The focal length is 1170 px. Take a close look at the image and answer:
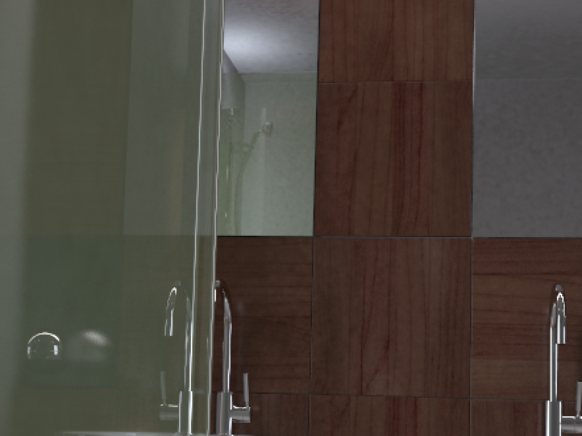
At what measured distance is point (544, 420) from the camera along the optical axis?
218 cm

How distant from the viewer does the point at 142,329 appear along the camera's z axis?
666mm

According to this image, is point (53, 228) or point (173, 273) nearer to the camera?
point (53, 228)

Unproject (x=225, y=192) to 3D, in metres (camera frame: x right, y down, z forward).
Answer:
(-0.13, -0.05, 2.41)

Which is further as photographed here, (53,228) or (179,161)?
(179,161)

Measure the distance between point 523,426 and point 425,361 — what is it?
0.74 ft

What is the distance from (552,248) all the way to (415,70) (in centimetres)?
45

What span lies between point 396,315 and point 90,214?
178 cm

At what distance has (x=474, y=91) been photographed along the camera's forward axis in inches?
93.2

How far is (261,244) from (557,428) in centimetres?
69

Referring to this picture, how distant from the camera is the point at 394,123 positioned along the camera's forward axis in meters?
2.38

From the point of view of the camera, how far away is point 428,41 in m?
2.40

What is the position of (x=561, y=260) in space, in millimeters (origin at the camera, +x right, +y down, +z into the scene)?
(529, 83, 2290)

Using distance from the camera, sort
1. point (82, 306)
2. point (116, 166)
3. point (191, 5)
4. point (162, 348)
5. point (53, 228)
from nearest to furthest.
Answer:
point (53, 228) → point (82, 306) → point (116, 166) → point (162, 348) → point (191, 5)

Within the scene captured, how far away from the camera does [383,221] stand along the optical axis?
2352mm

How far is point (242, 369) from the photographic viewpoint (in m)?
2.34

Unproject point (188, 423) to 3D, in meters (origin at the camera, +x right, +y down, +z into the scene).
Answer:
(-0.07, 0.14, 0.78)

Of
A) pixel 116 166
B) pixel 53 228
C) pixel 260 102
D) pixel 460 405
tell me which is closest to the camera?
pixel 53 228

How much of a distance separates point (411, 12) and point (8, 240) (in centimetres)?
203

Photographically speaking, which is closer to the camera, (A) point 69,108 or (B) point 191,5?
(A) point 69,108

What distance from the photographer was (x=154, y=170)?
0.69m

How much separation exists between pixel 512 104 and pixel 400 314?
18.6 inches

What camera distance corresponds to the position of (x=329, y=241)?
2361 millimetres
